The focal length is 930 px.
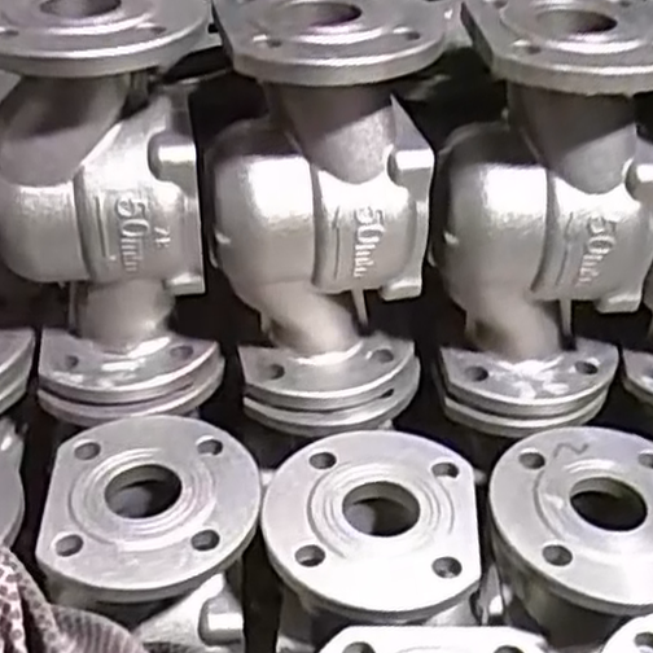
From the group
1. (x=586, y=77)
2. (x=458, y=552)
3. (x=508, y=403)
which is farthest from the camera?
(x=508, y=403)

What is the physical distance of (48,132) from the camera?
62.1 cm

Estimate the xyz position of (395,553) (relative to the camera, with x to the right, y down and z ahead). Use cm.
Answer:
(4.6, 15.0, 60.7)

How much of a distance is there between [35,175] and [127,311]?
4.90 inches

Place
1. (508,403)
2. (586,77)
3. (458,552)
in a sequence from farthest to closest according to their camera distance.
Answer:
(508,403) > (458,552) > (586,77)

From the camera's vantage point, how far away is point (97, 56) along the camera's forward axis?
55.1 centimetres

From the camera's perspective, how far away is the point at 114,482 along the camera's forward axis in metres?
0.661

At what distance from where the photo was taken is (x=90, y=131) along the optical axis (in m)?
0.607

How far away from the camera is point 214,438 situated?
68.6 cm

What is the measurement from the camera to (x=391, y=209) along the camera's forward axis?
0.630m

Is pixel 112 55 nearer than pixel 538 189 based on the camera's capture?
Yes

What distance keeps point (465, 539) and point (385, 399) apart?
144mm

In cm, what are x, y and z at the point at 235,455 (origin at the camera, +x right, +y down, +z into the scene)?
(-6.7, 9.4, 67.7)

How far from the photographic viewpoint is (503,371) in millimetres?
720

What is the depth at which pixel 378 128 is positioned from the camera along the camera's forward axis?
2.013ft

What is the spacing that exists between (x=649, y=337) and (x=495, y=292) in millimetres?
167

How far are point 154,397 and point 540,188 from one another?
323 millimetres

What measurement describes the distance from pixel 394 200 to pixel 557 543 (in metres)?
0.254

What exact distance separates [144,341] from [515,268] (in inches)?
11.57

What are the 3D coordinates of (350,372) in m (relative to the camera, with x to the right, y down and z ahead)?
(0.019, 0.036, 0.722)

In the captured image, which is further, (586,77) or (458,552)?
(458,552)

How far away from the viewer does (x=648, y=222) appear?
2.060ft

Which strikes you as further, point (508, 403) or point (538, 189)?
point (508, 403)
